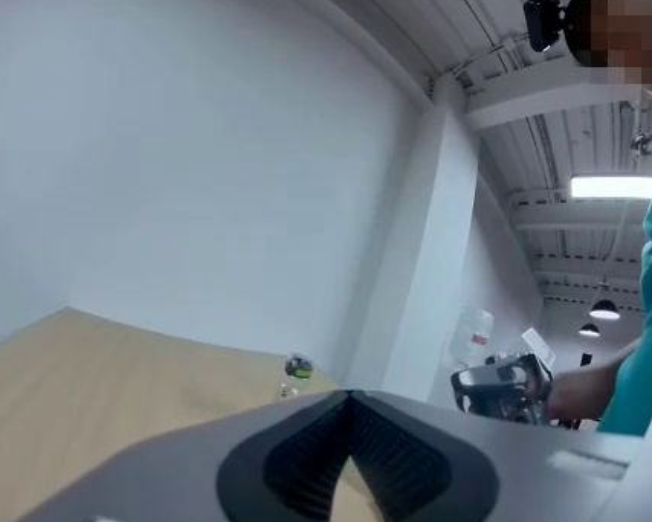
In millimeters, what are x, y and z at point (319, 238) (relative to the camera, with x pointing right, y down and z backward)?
(-28, -101, -1049)

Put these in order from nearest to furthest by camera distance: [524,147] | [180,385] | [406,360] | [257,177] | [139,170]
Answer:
1. [180,385]
2. [139,170]
3. [257,177]
4. [406,360]
5. [524,147]

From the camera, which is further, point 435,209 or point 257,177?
point 435,209

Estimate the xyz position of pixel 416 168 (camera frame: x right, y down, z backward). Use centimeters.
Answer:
(53.5, -56.7, -129.9)

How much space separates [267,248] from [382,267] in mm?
637

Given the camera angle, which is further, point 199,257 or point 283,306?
point 283,306

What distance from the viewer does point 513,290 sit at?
8.746 feet

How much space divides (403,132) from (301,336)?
1.359m

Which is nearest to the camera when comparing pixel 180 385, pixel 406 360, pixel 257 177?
pixel 180 385

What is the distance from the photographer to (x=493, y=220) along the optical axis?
2.182 metres

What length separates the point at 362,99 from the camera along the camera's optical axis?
1.162 m

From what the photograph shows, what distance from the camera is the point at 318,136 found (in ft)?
3.370

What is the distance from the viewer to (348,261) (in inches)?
44.92

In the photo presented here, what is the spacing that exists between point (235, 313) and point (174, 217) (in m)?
0.418

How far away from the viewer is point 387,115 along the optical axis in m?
1.263

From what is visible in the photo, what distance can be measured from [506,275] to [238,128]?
316.1 centimetres

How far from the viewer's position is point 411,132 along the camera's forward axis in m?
1.382

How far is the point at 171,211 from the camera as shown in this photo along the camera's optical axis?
728mm

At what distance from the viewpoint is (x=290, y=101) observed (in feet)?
3.100

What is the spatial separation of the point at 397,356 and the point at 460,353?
1.943 feet

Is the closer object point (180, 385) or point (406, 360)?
point (180, 385)

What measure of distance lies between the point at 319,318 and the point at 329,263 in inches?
10.36

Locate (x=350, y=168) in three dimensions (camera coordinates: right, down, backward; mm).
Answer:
(120, -469, -1132)
